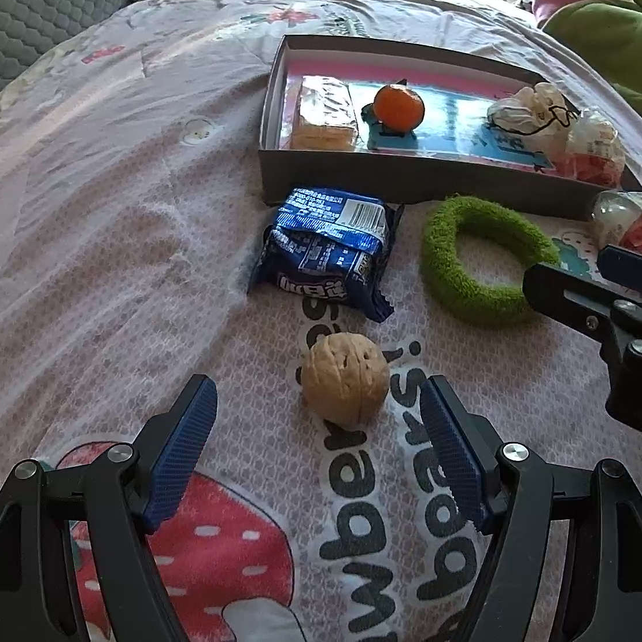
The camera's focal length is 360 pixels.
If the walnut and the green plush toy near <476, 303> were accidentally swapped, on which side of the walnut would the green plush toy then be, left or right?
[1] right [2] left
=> 2
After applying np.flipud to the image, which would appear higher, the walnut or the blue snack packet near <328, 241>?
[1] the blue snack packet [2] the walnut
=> 2
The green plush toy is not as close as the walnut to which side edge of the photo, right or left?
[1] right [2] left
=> 2
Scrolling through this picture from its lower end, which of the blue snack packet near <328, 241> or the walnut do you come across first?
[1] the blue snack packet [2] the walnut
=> 2
